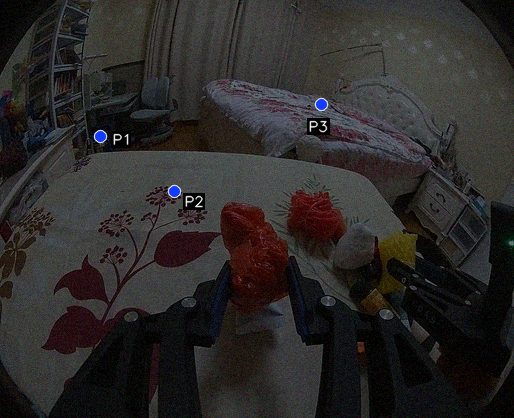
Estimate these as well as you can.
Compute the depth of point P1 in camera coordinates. ~1.28m.
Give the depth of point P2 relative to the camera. ~0.29m.
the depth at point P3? ~1.92m.
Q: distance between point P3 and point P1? ~2.35m.
